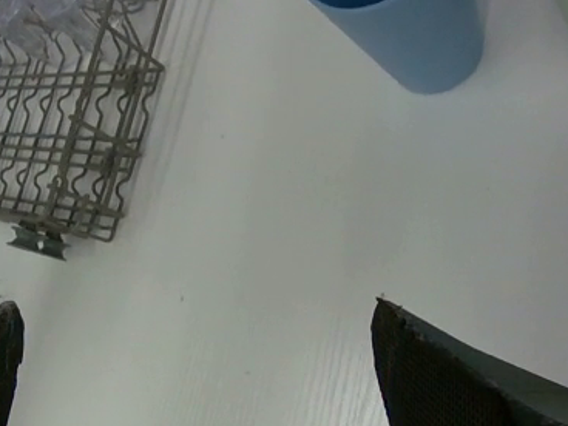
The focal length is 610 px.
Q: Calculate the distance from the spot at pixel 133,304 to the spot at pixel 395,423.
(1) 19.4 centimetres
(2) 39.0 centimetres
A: (2)
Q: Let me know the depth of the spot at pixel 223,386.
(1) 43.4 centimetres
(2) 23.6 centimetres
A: (1)
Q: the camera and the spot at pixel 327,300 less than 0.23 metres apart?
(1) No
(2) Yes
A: (1)
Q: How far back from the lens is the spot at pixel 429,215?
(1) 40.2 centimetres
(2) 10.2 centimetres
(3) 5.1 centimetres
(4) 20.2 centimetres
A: (1)
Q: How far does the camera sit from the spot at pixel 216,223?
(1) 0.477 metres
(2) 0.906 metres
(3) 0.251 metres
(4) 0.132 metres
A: (1)
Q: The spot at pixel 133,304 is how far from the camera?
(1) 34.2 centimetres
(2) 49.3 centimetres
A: (2)
